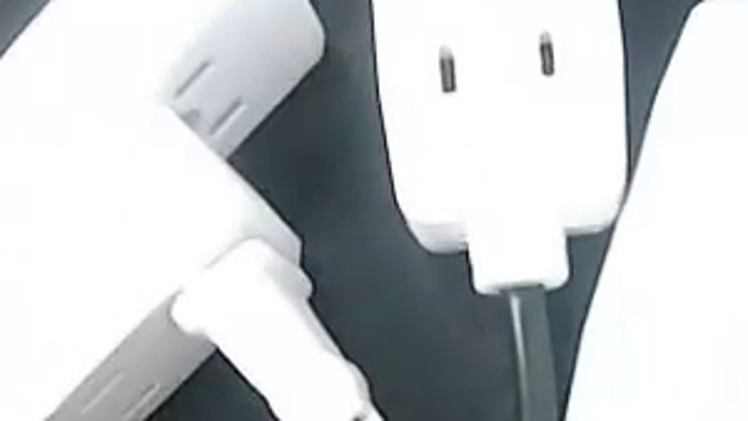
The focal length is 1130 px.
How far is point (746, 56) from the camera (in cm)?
12.2
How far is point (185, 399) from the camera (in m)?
0.16
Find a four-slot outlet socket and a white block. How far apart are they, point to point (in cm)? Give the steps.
Four-slot outlet socket: pixel (497, 23), depth ≈ 14.0 cm
White block: pixel (736, 262), depth ≈ 11.7 cm
Gap across the image ≈ 3.7 cm
Depth gap = 14.0 - 11.7 = 2.3 cm
Straight-line distance = √(gap across the image² + depth gap²) = √(3.7² + 2.3²) = 4.4 cm
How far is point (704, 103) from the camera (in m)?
0.12
